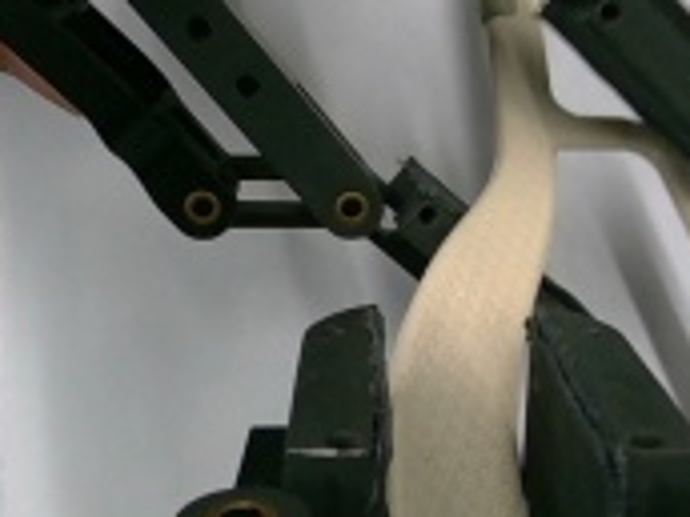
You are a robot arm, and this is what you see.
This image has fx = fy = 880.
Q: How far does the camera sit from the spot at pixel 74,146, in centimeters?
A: It's roughly 21.6 centimeters from the lens.
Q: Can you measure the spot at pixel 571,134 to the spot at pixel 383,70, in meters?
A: approx 0.087 meters
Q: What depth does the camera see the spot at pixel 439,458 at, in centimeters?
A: Looks like 8.8 centimeters.
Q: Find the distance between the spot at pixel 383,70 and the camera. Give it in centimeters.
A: Close to 20.8 centimeters.
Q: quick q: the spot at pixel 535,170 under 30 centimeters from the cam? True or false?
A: True.
